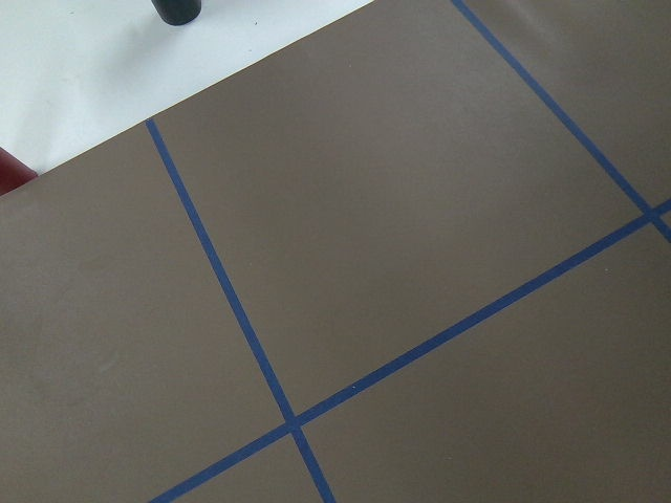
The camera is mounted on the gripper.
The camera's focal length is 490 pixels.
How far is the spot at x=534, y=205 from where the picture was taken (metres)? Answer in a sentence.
The distance between the lens and the spot at x=534, y=205 is 0.495 metres.
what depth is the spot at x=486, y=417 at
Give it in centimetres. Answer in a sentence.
The spot at x=486, y=417 lies at roughly 43.6 centimetres from the camera.
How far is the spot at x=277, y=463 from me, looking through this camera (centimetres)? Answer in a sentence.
From the lens, the spot at x=277, y=463 is about 44.4 centimetres away.
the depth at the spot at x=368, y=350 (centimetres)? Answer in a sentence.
The spot at x=368, y=350 has a depth from the camera of 46.7 centimetres.
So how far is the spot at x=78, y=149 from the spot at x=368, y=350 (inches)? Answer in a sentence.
Taking depth into account, the spot at x=78, y=149 and the spot at x=368, y=350 are 20.6 inches apart.
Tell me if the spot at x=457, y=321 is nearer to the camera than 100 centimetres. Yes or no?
Yes.
